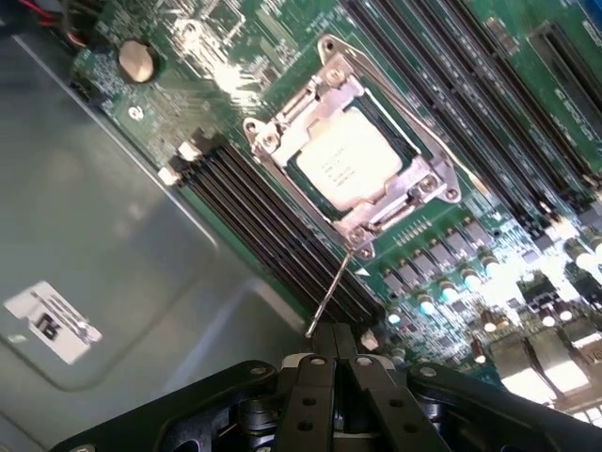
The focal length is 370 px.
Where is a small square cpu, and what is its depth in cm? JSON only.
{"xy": [342, 165], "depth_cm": 18.6}
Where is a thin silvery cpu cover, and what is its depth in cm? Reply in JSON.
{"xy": [382, 210], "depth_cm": 19.1}
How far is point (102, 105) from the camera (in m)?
0.213
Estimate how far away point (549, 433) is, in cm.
7.3
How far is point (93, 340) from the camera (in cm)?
13.9
